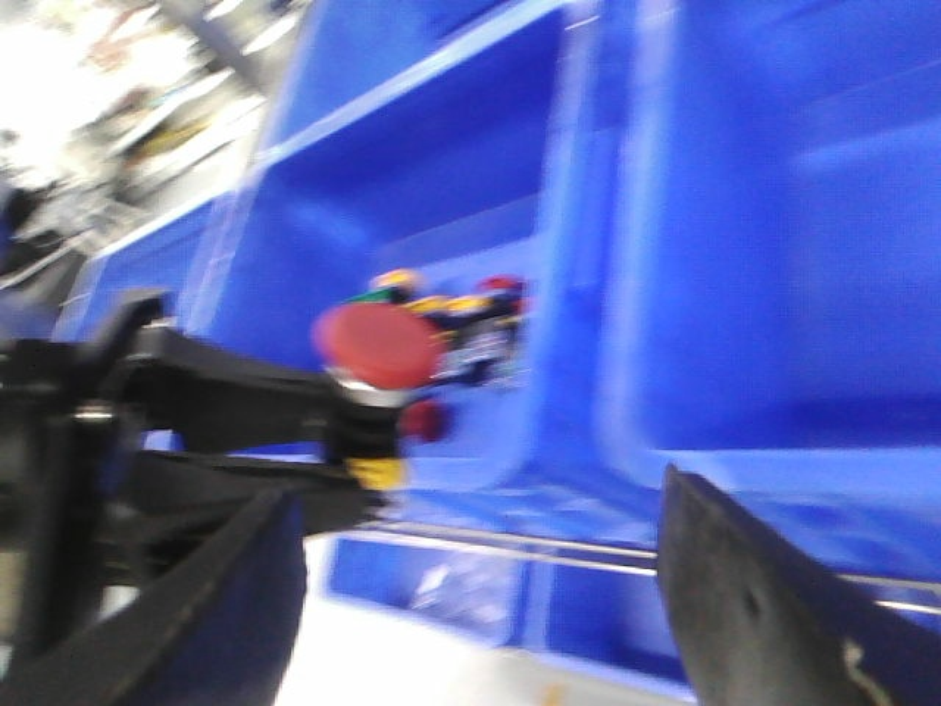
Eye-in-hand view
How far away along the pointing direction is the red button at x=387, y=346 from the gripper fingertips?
Approx. 10.4 centimeters.

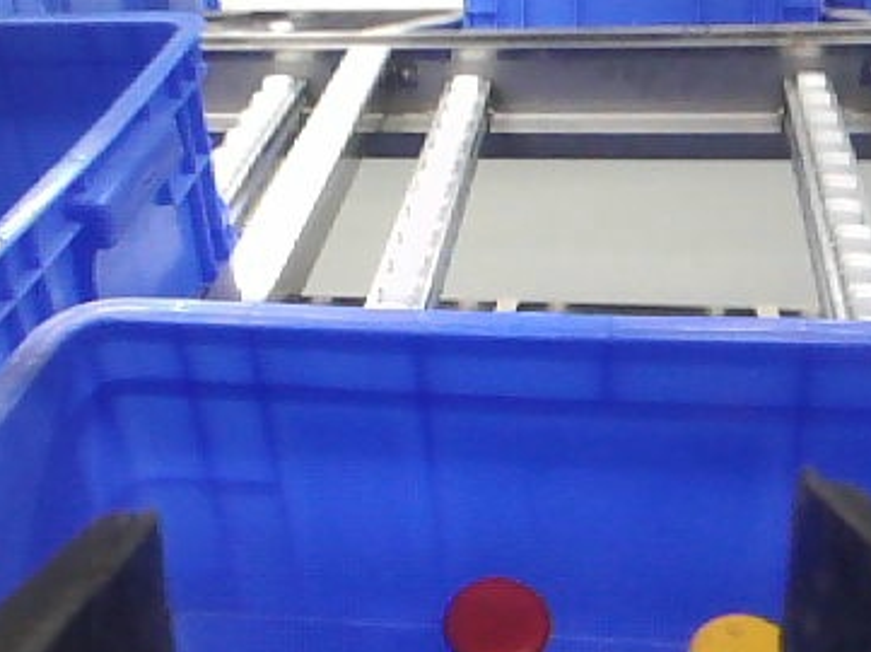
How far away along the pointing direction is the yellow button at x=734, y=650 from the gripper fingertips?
Approx. 23.7 centimeters.

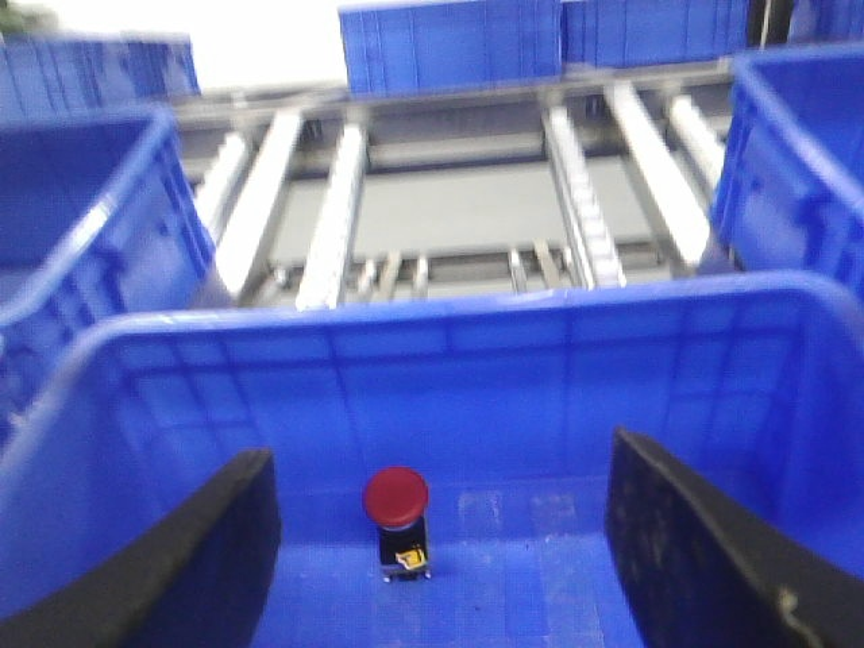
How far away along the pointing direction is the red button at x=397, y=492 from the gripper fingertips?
Approx. 22.8 centimeters.

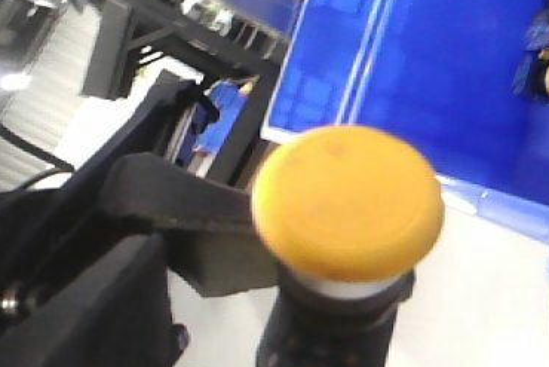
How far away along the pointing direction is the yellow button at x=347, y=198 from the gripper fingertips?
Approx. 2.7 centimeters.

